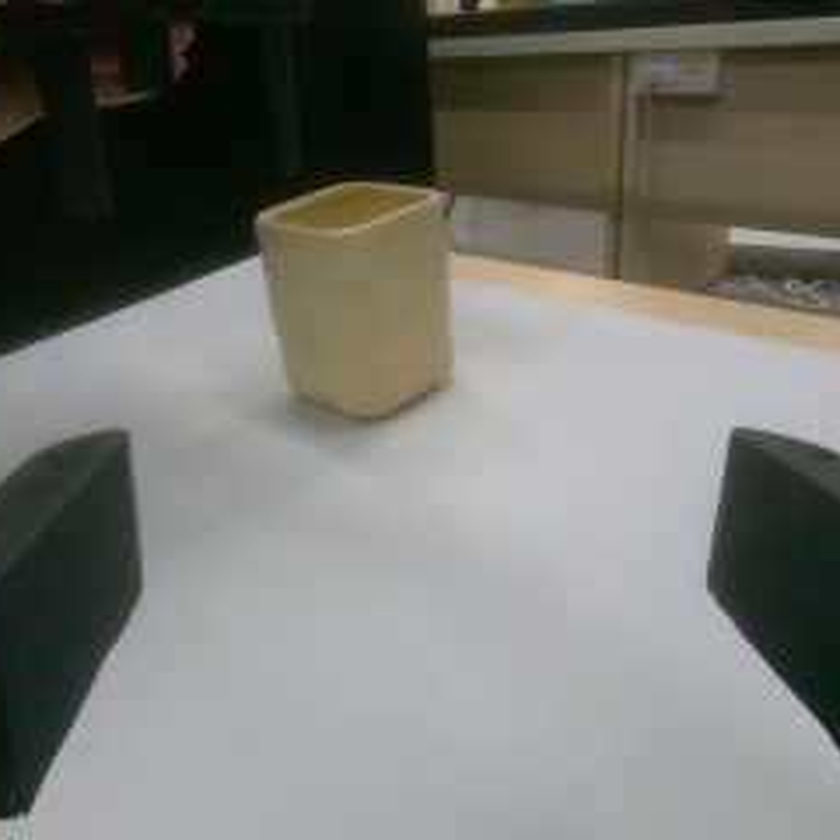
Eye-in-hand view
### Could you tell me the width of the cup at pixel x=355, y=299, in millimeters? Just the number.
97

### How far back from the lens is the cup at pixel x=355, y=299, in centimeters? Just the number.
38.1

